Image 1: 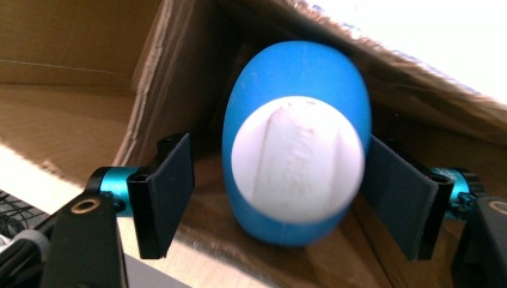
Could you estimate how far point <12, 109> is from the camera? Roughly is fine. 13 cm
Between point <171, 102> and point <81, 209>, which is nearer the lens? point <81, 209>
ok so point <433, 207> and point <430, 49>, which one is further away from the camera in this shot point <430, 49>
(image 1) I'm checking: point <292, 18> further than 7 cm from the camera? yes
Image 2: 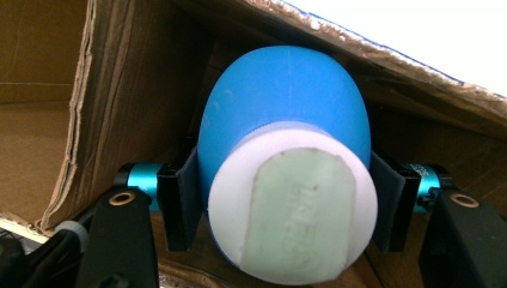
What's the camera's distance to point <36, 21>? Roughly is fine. 16 cm
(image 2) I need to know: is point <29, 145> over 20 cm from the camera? no
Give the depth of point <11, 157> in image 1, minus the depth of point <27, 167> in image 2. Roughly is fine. 21 cm
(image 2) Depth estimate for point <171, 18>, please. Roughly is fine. 13 cm
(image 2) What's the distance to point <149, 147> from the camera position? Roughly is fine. 16 cm
